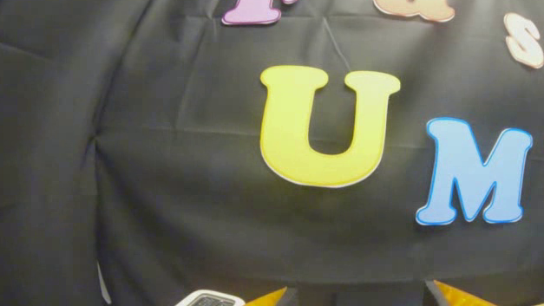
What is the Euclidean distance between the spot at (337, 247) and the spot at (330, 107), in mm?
Approximately 399 mm.
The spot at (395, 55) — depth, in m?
Approximately 0.647 m.
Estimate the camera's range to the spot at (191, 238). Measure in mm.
Approximately 719 mm.
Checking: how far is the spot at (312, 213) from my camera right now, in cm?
Approximately 65.4 cm.
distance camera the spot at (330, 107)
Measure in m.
Approximately 0.667 m.
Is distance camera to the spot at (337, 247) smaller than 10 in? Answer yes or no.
No.
